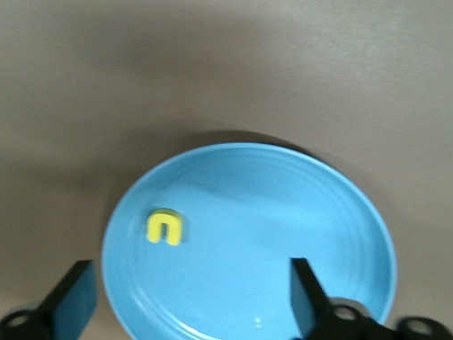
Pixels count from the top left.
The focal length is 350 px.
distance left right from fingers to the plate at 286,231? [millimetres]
right 61
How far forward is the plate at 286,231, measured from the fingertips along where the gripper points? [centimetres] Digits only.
7.9
